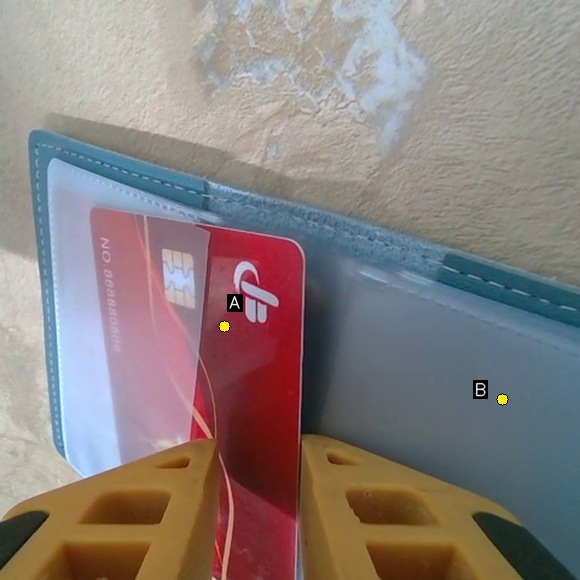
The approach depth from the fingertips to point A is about 0.2 inches.
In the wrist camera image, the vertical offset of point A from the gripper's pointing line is 1.1 inches up.
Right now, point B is 1.8 inches from the gripper tips.
